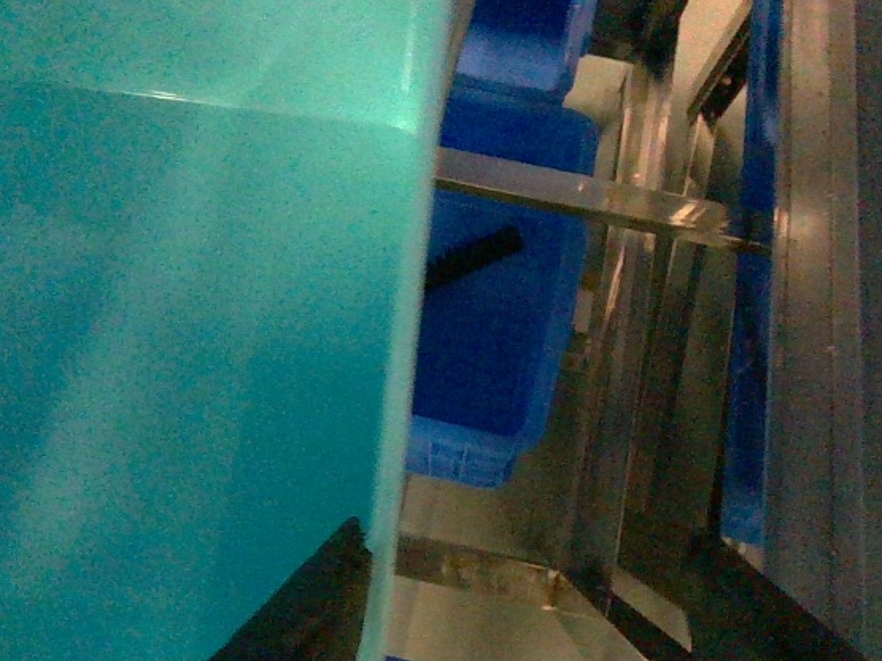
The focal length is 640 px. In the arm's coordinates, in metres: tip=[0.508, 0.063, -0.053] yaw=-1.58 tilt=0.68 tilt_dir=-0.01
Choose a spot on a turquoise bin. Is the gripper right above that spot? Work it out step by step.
Turquoise bin: at (191, 183)
Going straight down, the gripper lands at: (506, 518)
Error right in the image: about -0.094 m
Error up in the image: about 0.095 m
Image right, in the arm's axes = (cos(yaw), sin(yaw)) = (cos(-1.58), sin(-1.58)) = (-0.009, -1.000)
Image up, in the arm's axes = (-sin(yaw), cos(yaw)) = (1.000, -0.009)
Move = error right * image right + error up * image up = -0.094 * (-0.009, -1.000) + 0.095 * (1.000, -0.009) = (0.096, 0.093) m
Target = tip + move = (0.508, 0.063) + (0.096, 0.093) = (0.604, 0.156) m
Length of the move = sqrt(0.096^2 + 0.093^2) = 0.134 m
Lined up (within 0.02 m)? 0.134 >= 0.02, so no
